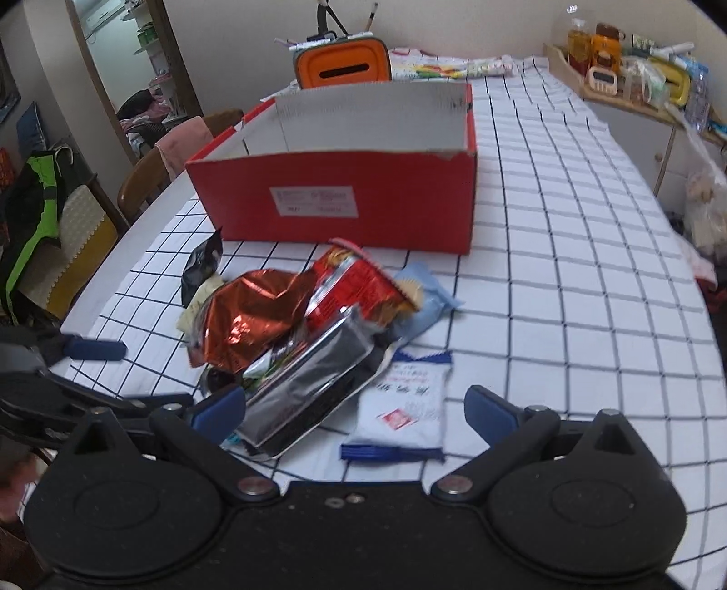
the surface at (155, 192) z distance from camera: 67.6 cm
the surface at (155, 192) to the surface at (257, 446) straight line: 73.9 cm
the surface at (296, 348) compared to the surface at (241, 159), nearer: the surface at (296, 348)
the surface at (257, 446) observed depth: 19.4 cm
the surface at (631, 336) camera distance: 21.5 cm
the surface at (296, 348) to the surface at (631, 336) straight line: 26.8 cm
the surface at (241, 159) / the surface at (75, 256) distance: 179.0 cm
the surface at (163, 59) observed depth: 206.9 cm
